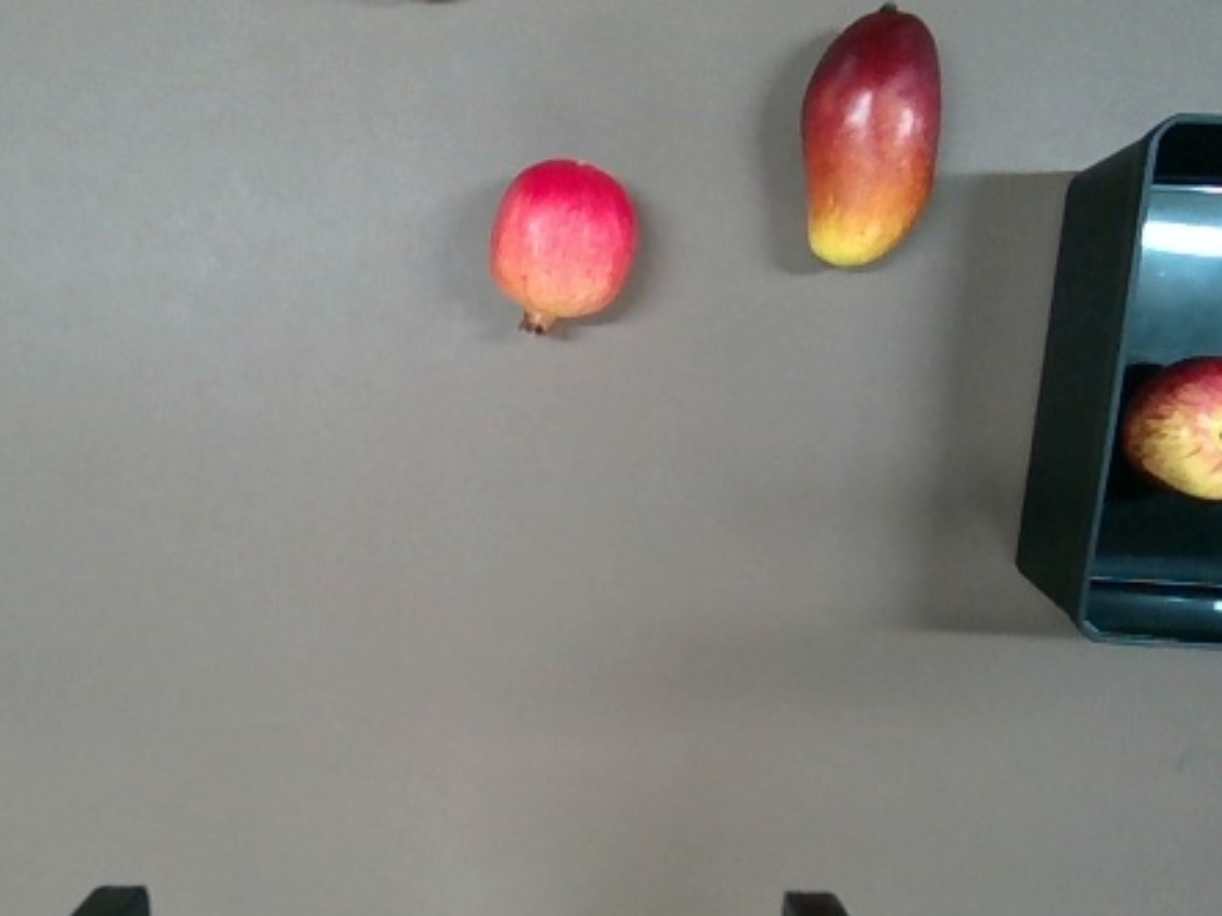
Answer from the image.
- Would nudging the red-and-yellow mango-like fruit @ [870, 111] rightward in the camera's view give it more room from the apple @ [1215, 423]?
1. no 2. yes
- 1
- If the gripper were directly over the red-and-yellow mango-like fruit @ [870, 111] but should be over the apple, which way should it shift to correct the error, left or right?
1. left 2. right
- 2
